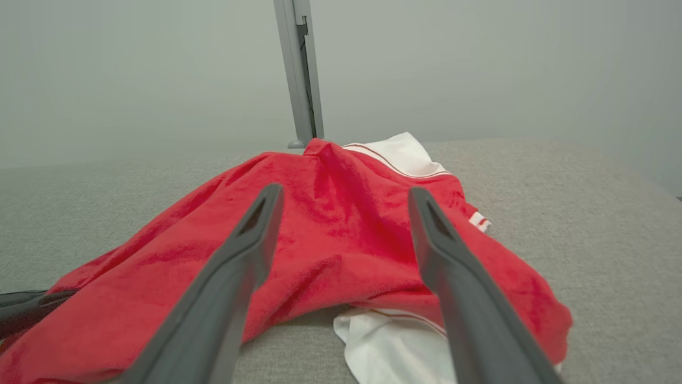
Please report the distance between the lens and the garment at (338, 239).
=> It's roughly 25.2 centimeters from the lens.
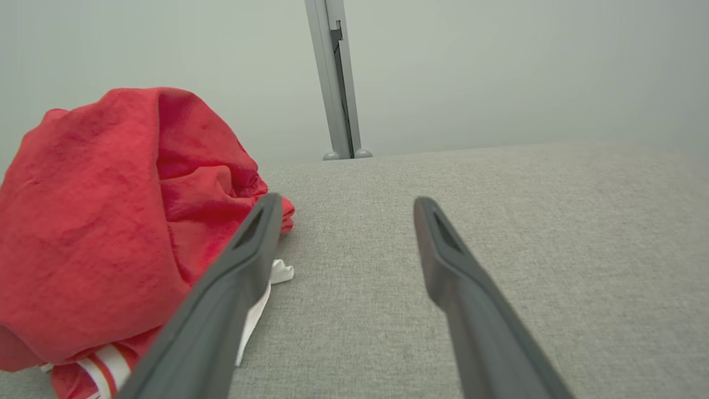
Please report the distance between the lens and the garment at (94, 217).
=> It's roughly 15.9 centimeters from the lens.
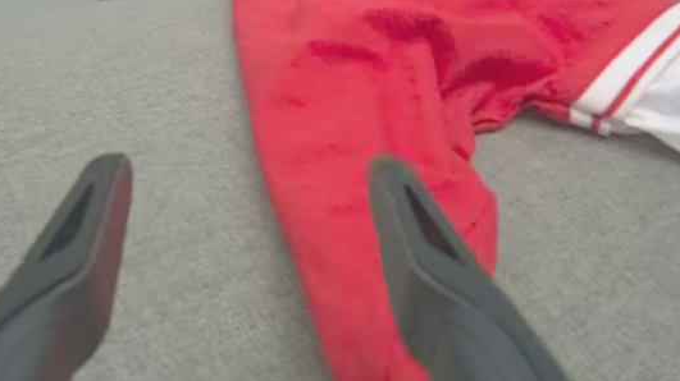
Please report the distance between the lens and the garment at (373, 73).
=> It's roughly 24.6 centimeters from the lens.
